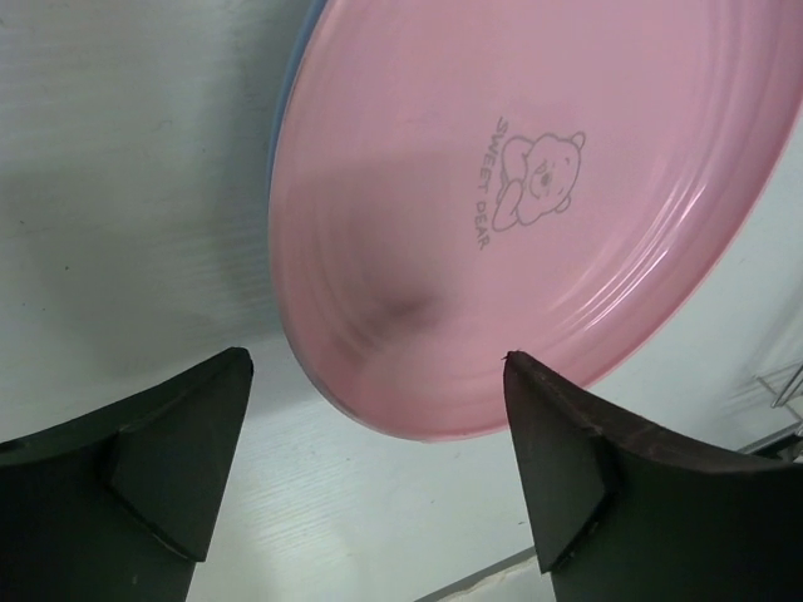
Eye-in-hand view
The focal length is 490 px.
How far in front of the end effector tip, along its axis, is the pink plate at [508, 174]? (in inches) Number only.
2.2
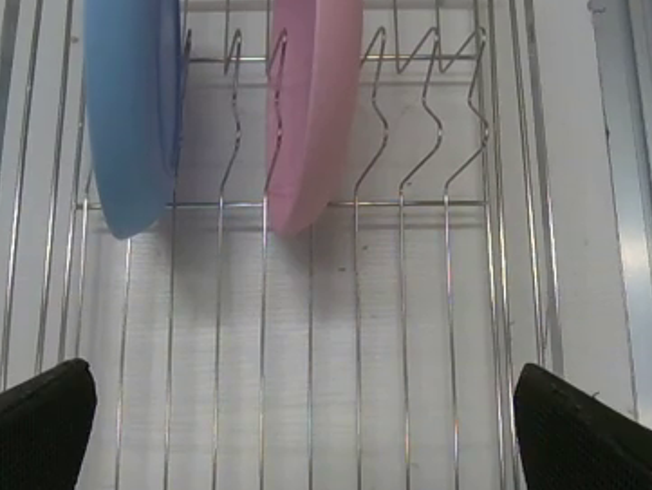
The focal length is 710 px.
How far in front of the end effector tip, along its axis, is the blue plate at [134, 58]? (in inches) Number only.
8.0
